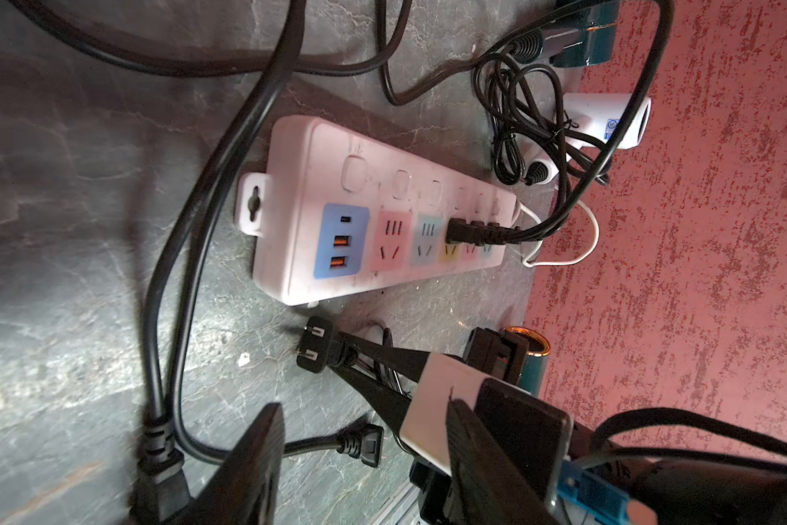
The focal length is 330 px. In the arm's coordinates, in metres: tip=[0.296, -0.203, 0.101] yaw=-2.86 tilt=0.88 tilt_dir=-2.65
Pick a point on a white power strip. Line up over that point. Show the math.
White power strip: pixel (347, 208)
Where the gripper would land: (218, 309)
Gap right in the image ~ 0.055 m
Gap up in the image ~ 0.039 m
Image right, in the arm's axes = (cos(yaw), sin(yaw)) = (cos(-2.86), sin(-2.86)) = (-0.961, -0.278)
Image up, in the arm's axes = (-sin(yaw), cos(yaw)) = (0.278, -0.961)
Move = gap right * image right + gap up * image up = 0.055 * (-0.961, -0.278) + 0.039 * (0.278, -0.961) = (-0.042, -0.053) m
New position = tip + move = (0.296, -0.203) + (-0.042, -0.053) = (0.254, -0.256) m
Length of the move = sqrt((-0.042)**2 + (-0.053)**2) = 0.068 m
Lined up already (within 0.02 m)? 0.068 >= 0.02, so no
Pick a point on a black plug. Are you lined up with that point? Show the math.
Black plug: pixel (161, 490)
Where the gripper would land: (218, 309)
Gap right in the image ~ -0.038 m
Gap up in the image ~ -0.052 m
Image right, in the arm's axes = (cos(yaw), sin(yaw)) = (cos(-2.86), sin(-2.86)) = (-0.961, -0.278)
Image up, in the arm's axes = (-sin(yaw), cos(yaw)) = (0.278, -0.961)
Move = gap right * image right + gap up * image up = -0.038 * (-0.961, -0.278) + (-0.052) * (0.278, -0.961) = (0.022, 0.061) m
New position = tip + move = (0.296, -0.203) + (0.022, 0.061) = (0.318, -0.142) m
Length of the move = sqrt(0.022**2 + 0.061**2) = 0.065 m
Lined up (within 0.02 m)? 0.065 >= 0.02, so no
